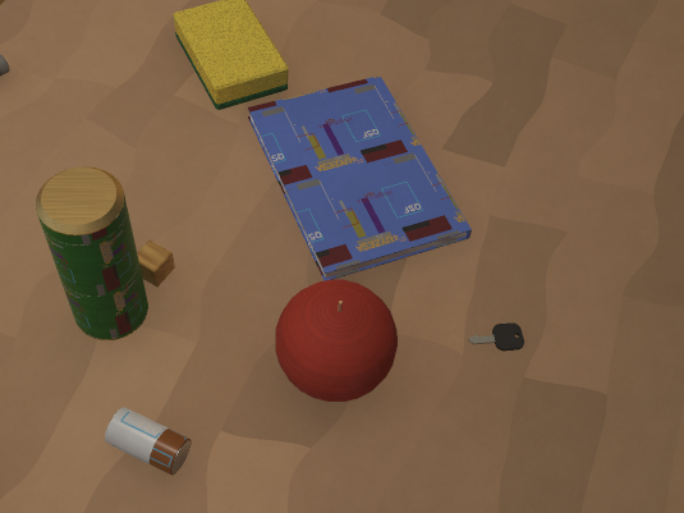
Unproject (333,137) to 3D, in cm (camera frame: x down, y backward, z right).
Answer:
(-9.9, -74.8, -0.8)

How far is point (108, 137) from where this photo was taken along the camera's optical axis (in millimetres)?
748

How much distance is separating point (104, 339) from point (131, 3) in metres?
0.37

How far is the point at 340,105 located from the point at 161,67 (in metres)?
0.17

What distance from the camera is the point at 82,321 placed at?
2.029 feet

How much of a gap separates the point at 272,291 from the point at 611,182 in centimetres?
30.5

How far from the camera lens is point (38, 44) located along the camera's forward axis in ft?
2.65

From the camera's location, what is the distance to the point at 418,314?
2.187ft

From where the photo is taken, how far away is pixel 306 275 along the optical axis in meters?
0.68

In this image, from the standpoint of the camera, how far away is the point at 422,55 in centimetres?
83.0

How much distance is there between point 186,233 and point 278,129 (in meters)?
0.12

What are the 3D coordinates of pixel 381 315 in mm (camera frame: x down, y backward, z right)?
(39, -584, 26)

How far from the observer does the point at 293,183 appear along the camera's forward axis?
717 millimetres

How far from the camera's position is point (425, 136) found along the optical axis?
2.533 ft
